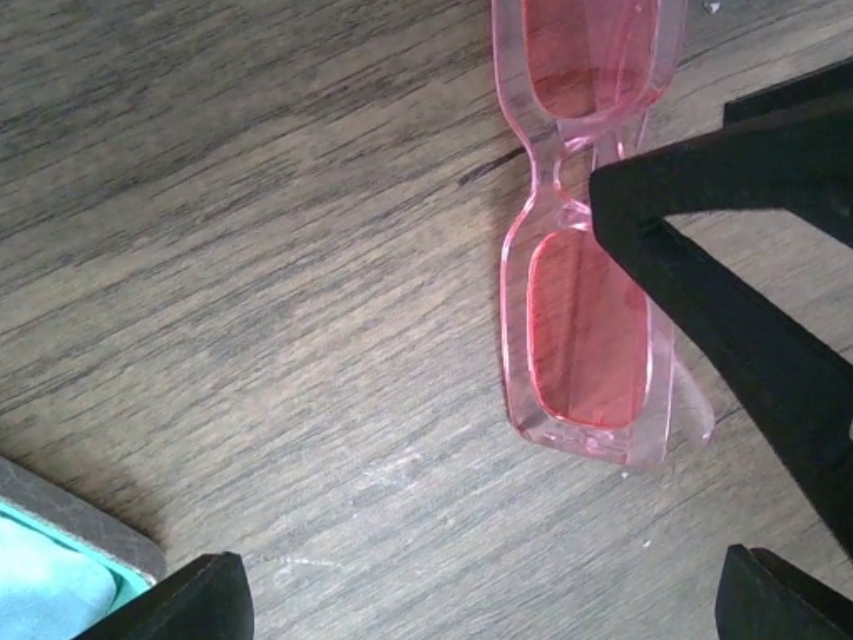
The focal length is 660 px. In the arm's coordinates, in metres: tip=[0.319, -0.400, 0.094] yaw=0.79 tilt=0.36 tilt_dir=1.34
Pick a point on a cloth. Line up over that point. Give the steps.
Cloth: pixel (19, 594)
Where the gripper would land: (388, 406)
Offset right in the image ≈ -0.090 m
Offset up in the image ≈ -0.036 m
Image right, in the arm's axes = (cos(yaw), sin(yaw)) = (cos(0.79), sin(0.79)) = (0.704, 0.710)
Image up, in the arm's axes = (-sin(yaw), cos(yaw)) = (-0.710, 0.704)
Move = offset right × image right + offset up × image up = -0.090 × (0.704, 0.710) + (-0.036) × (-0.710, 0.704) = (-0.038, -0.089) m
New position = tip + move = (0.319, -0.400) + (-0.038, -0.089) = (0.281, -0.489) m
Distance to move = √((-0.038)² + (-0.089)²) = 0.097 m
Lined up to begin with (within 0.02 m)? 0.097 ≥ 0.02, so no
